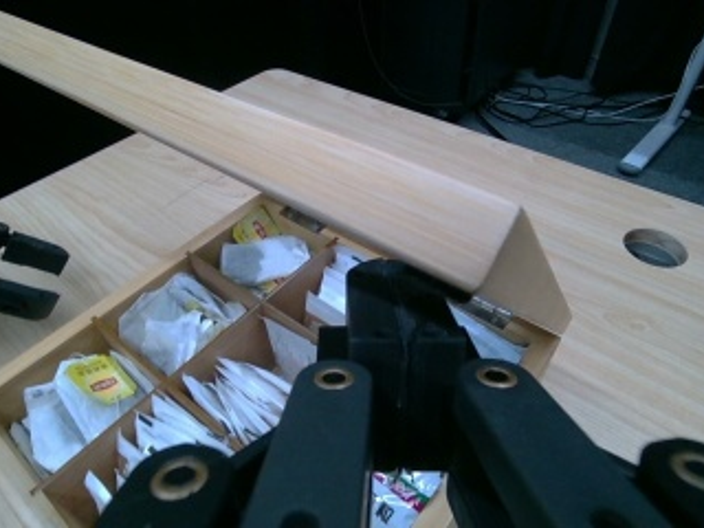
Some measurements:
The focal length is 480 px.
> Not the length, the width: how wide is the yellow label near (97, 375)? Roughly is fine. Tell me briefly.
Edge to edge, the yellow label near (97, 375) spans 2 cm.
> Which would the camera see as farther away: the yellow label near (97, 375) or the box? Answer in a sentence.
Ranking the yellow label near (97, 375) and the box by depth, the farther comes out as the yellow label.
> If you stretched a string from the yellow label near (97, 375) straight to the box near (49, 500), how long would it be? Roughly is fine. Answer in a sentence.
As the crow flies, the yellow label near (97, 375) to the box near (49, 500) is 7 cm.
